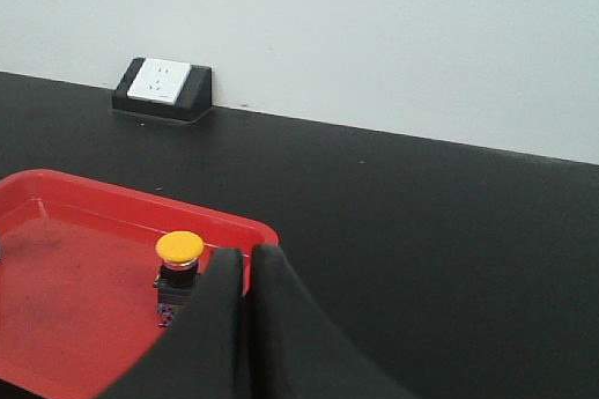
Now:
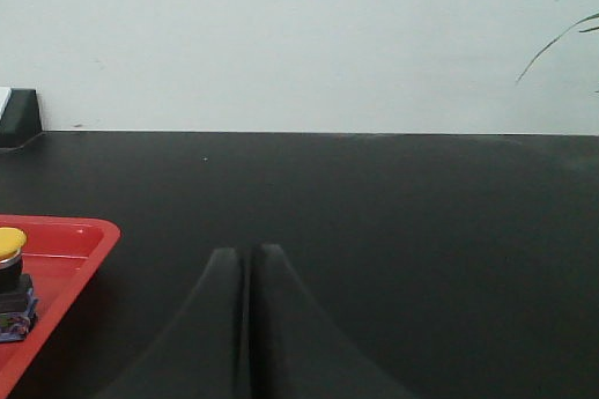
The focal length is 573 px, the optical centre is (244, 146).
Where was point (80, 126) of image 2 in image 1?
[246, 106]
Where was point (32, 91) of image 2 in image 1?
[209, 69]
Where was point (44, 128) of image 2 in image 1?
[214, 104]
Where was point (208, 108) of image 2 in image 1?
[371, 105]
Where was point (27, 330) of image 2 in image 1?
hidden
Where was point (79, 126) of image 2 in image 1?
[245, 106]
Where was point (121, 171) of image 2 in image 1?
[281, 164]
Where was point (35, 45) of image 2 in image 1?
[216, 27]
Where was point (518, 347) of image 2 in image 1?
out of view
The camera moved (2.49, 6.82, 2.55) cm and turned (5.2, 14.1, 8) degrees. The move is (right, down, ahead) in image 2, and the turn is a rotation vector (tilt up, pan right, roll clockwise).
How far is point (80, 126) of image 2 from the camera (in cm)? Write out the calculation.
Same point in image 1: (246, 106)
Lens distortion: small
With the camera's turn undone = (246, 106) rotated by (-5.2, -14.1, -8) degrees = (101, 168)
Parallax in y = 168 - 126 = 42 px
Pixels from centre = 168 - 146 = 22 px
Depth = (focal length · move down - pixels from centre · move ahead) / parallax = (573 · 6.82 - 22 · 2.55) / 42 = (3907.86 - 56.1) / 42 = 3851.76 / 42 = 91.7 cm
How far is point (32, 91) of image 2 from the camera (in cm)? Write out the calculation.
Same point in image 1: (209, 69)
Lens distortion: small
With the camera's turn undone = (209, 69) rotated by (-5.2, -14.1, -8) degrees = (56, 135)
Parallax in y = 135 - 91 = 44 px
Pixels from centre = 135 - 146 = -11 px
Depth = (focal length · move down - pixels from centre · move ahead) / parallax = (573 · 6.82 - (-11) · 2.55) / 44 = (3907.86 - (-28.05)) / 44 = 3935.91 / 44 = 89.5 cm
